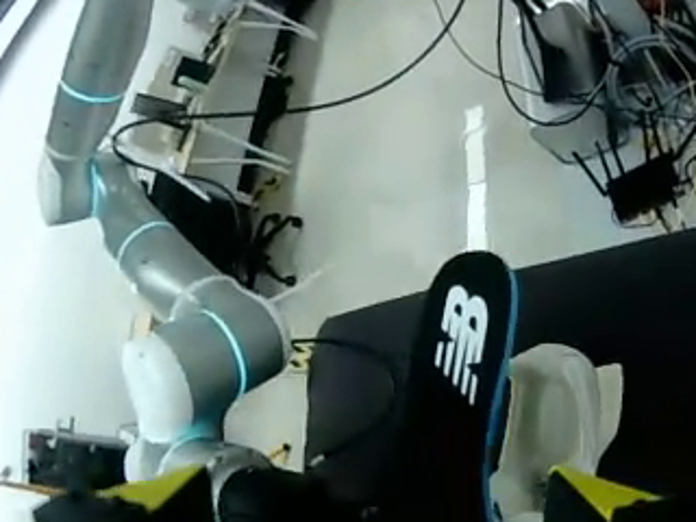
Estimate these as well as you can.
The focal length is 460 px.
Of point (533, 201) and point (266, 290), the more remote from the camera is point (266, 290).
